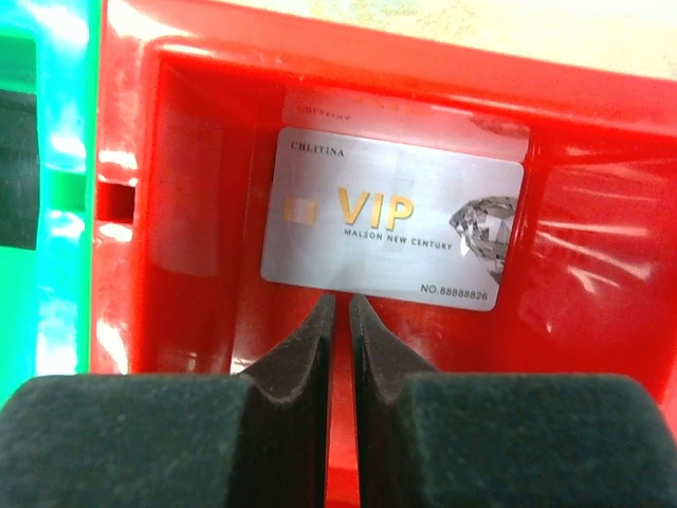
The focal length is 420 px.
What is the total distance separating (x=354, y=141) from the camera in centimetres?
14.0

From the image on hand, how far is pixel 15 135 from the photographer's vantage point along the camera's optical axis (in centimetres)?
14.0

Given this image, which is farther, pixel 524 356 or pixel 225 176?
pixel 524 356

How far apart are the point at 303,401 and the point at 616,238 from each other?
88 mm

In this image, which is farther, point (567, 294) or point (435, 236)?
point (435, 236)

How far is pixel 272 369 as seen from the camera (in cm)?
8.1

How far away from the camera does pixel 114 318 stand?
75mm

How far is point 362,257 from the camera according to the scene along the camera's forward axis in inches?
5.84

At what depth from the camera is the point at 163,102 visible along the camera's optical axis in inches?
2.77

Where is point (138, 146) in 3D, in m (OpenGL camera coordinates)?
(-0.035, 0.019, -0.070)

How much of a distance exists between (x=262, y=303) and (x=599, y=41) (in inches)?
5.74

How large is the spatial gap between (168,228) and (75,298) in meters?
0.021

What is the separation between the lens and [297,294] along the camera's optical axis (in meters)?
0.152

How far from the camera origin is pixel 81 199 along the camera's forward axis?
7.3cm

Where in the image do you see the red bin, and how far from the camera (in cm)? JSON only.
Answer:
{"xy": [591, 318], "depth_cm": 10.8}

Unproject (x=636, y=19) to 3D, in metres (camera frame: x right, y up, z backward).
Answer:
(0.096, 0.079, -0.136)

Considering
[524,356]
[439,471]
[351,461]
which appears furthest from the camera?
[351,461]

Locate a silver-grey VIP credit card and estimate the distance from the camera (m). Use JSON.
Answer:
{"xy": [394, 218], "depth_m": 0.144}

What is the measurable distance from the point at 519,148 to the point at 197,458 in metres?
0.138
